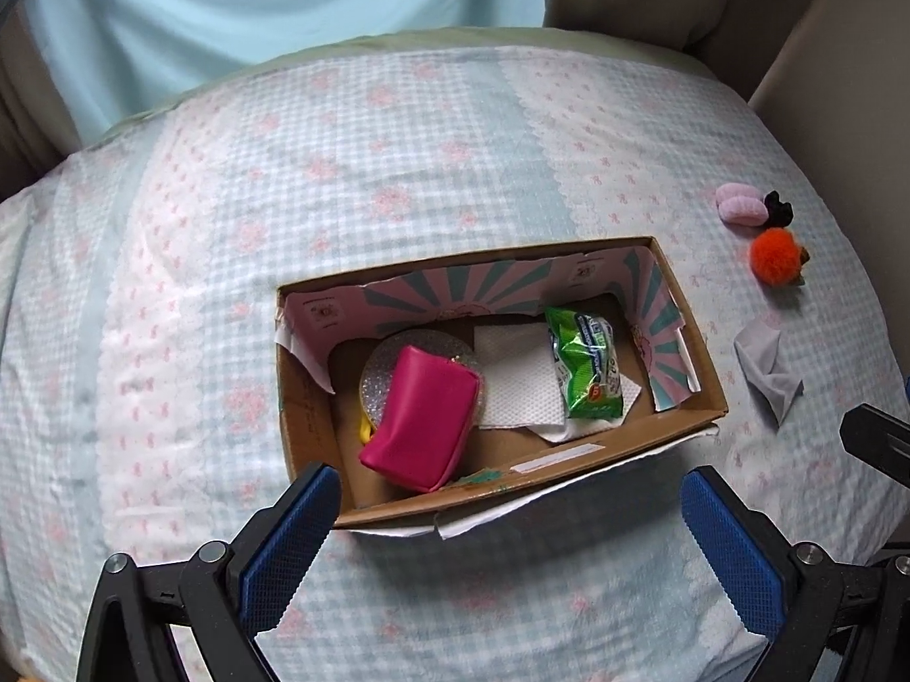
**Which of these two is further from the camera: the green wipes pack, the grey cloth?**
The grey cloth

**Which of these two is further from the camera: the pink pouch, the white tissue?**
The white tissue

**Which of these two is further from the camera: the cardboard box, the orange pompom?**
The orange pompom

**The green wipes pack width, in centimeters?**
5.5 cm

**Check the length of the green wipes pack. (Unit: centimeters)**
9.7 cm

